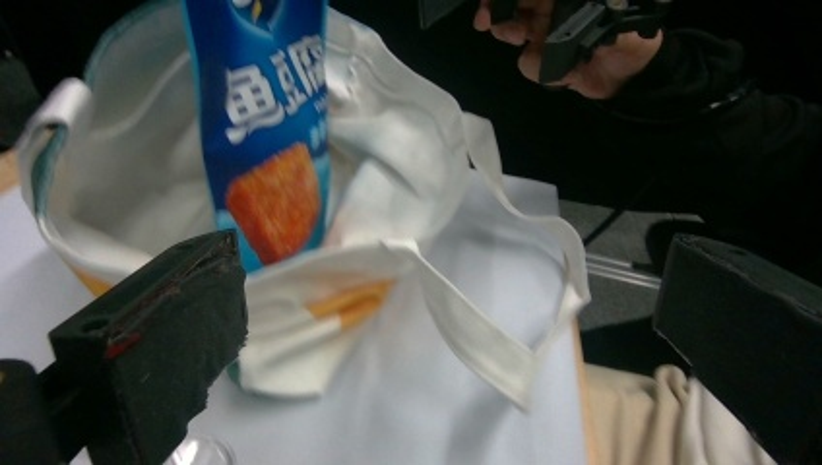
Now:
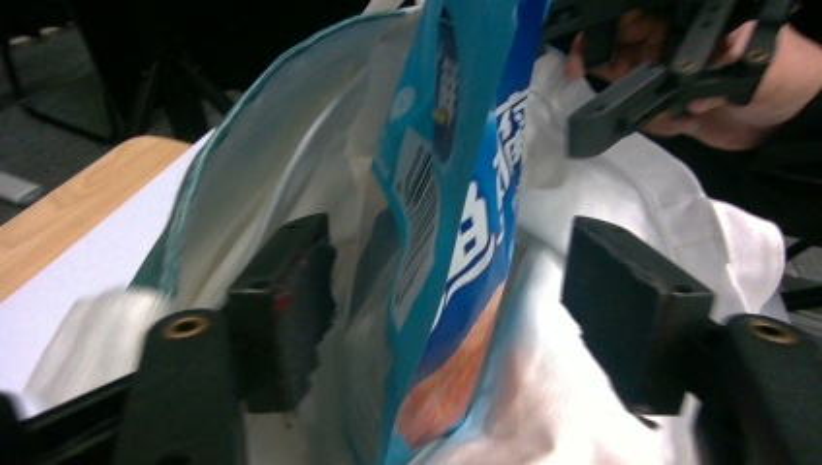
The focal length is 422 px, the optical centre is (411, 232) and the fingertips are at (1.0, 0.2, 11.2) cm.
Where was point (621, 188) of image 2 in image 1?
[423, 118]
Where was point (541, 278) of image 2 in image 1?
[364, 176]
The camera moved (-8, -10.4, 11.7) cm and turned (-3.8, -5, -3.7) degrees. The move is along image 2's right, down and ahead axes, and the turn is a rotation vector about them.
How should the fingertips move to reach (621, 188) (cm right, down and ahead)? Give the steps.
In image 1: (423, 118)
Lens distortion: small
Corrected for the turn = (423, 118) rotated by (3.8, 5, 3.7) degrees = (469, 89)
Parallax in x = 469 - 621 = -152 px
Pixels from centre = 469 - 411 = 58 px
Depth = (focal length · move right - pixels from centre · move ahead) / parallax = (422 · (-8) - 58 · 11.7) / (-152) = (-3376 - 678.6) / (-152) = -4054.6 / (-152) = 26.7 cm
Right of the camera = (x - centre x) · depth / focal length = (621 - 411) · 26.7 / 422 = 13.3 cm
Down from the camera = (y - centre y) · depth / focal length = (188 - 232) · 26.7 / 422 = -2.8 cm
Offset = (right, down, depth) - fingertips = (13.3, -2.8, 26.7) - (1.0, 0.2, 11.2) = (12.3, -3.0, 15.5) cm
Is that point where the fingertips would close? no
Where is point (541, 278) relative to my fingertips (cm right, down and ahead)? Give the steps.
In image 1: (364, 176)
Lens distortion: small
Corrected for the turn = (364, 176) rotated by (3.8, 5, 3.7) degrees = (405, 146)
Parallax in x = 405 - 541 = -136 px
Pixels from centre = 405 - 411 = -6 px
Depth = (focal length · move right - pixels from centre · move ahead) / parallax = (422 · (-8) - (-6) · 11.7) / (-136) = (-3376 - (-70.2)) / (-136) = -3305.8 / (-136) = 24.3 cm
Right of the camera = (x - centre x) · depth / focal length = (541 - 411) · 24.3 / 422 = 7.5 cm
Down from the camera = (y - centre y) · depth / focal length = (278 - 232) · 24.3 / 422 = 2.6 cm
Offset = (right, down, depth) - fingertips = (7.5, 2.6, 24.3) - (1.0, 0.2, 11.2) = (6.5, 2.4, 13.1) cm
Is that point where the fingertips would close? no
